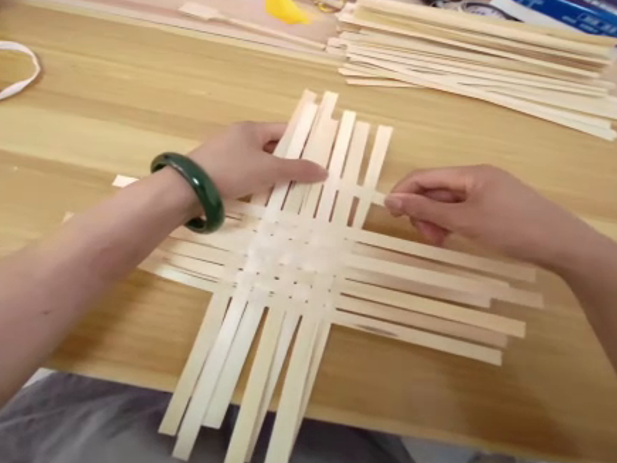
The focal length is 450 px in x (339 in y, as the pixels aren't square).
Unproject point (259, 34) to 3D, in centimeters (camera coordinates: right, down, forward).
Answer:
(-5.1, -27.9, 43.4)

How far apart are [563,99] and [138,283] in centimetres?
49.8

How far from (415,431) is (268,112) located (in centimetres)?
31.4

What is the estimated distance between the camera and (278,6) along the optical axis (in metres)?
0.46

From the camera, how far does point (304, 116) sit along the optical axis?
32.4 cm

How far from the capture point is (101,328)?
1.041 ft

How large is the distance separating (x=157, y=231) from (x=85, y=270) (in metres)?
0.04

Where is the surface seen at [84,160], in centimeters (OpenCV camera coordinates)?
(-18.1, -7.2, 34.5)

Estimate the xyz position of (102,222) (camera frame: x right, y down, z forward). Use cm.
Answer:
(-10.6, -0.6, 23.2)

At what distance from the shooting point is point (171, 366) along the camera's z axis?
1.051 ft

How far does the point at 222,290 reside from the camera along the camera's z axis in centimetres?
32.1

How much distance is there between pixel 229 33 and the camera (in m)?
0.43

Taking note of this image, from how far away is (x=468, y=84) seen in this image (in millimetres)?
472

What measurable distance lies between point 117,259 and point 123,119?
0.648ft

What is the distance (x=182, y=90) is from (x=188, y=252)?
20.2cm

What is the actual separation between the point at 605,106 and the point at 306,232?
422 millimetres

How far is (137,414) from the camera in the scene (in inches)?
13.22

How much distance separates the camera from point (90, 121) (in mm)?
358
